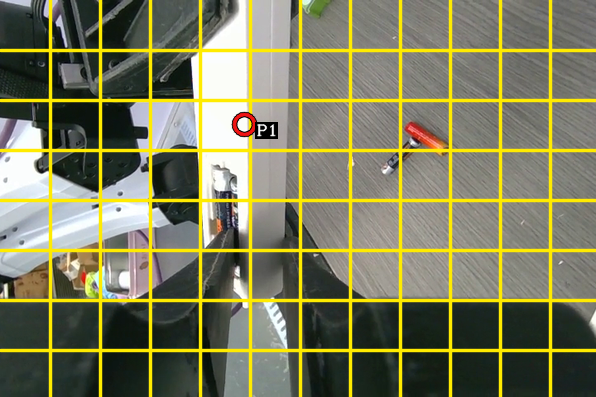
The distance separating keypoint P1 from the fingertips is 5.3 centimetres.
